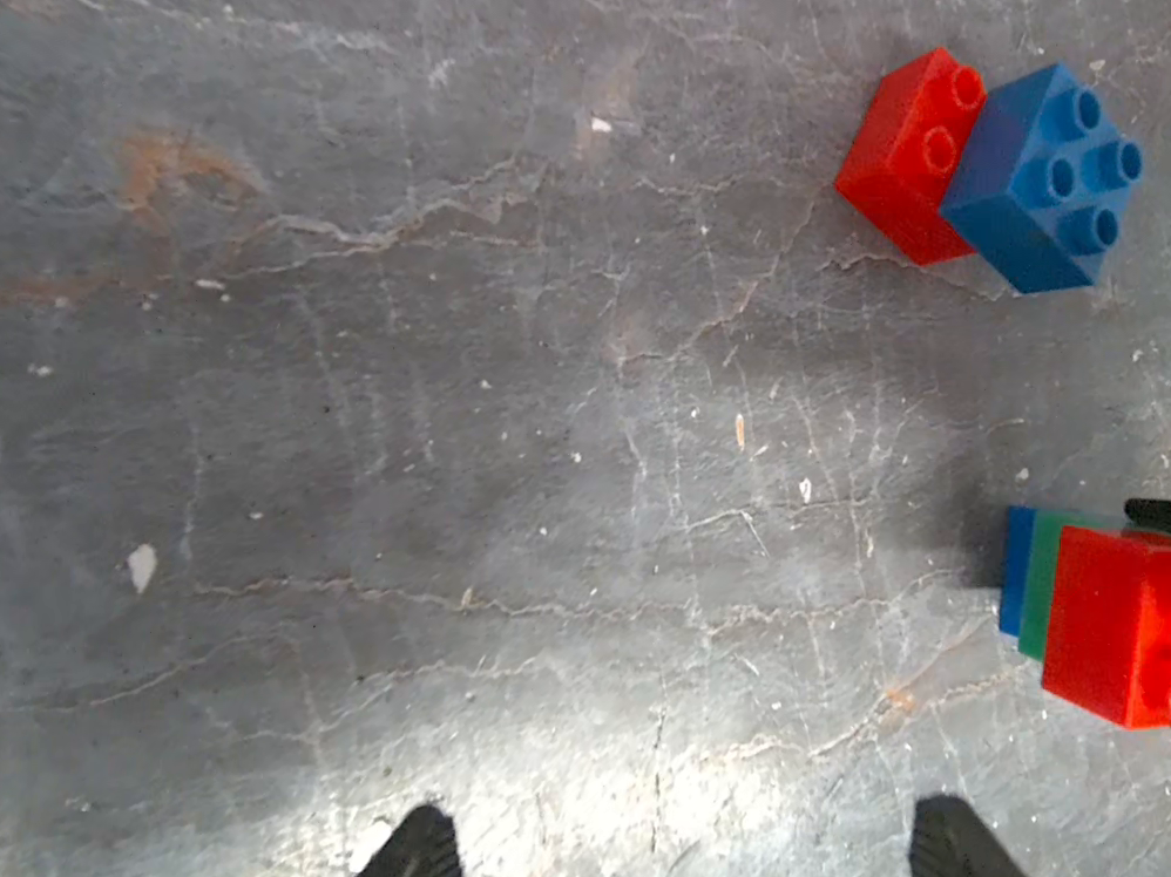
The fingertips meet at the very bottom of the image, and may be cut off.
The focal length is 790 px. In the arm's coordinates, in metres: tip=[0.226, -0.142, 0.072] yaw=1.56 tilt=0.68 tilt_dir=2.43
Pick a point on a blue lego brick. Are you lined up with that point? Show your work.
Blue lego brick: at (1050, 165)
Where the gripper would land if it went straight down: (526, 701)
Offset right in the image ≈ 0.092 m
Offset up in the image ≈ 0.097 m
Image right, in the arm's axes = (cos(yaw), sin(yaw)) = (cos(1.56), sin(1.56)) = (0.011, 1.000)
Image up, in the arm's axes = (-sin(yaw), cos(yaw)) = (-1.000, 0.011)
Move = offset right × image right + offset up × image up = 0.092 × (0.011, 1.000) + 0.097 × (-1.000, 0.011) = (-0.096, 0.093) m
Target = tip + move = (0.226, -0.142) + (-0.096, 0.093) = (0.130, -0.049) m
Distance to move = √((-0.096)² + 0.093²) = 0.134 m
Lined up (within 0.02 m)? 0.134 ≥ 0.02, so no
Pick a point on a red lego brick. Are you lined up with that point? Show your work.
Red lego brick: at (901, 160)
Where the gripper would land if it went straight down: (526, 701)
Offset right in the image ≈ 0.076 m
Offset up in the image ≈ 0.103 m
Image right, in the arm's axes = (cos(yaw), sin(yaw)) = (cos(1.56), sin(1.56)) = (0.011, 1.000)
Image up, in the arm's axes = (-sin(yaw), cos(yaw)) = (-1.000, 0.011)
Move = offset right × image right + offset up × image up = 0.076 × (0.011, 1.000) + 0.103 × (-1.000, 0.011) = (-0.102, 0.077) m
Target = tip + move = (0.226, -0.142) + (-0.102, 0.077) = (0.124, -0.065) m
Distance to move = √((-0.102)² + 0.077²) = 0.128 m
Lined up (within 0.02 m)? 0.128 ≥ 0.02, so no
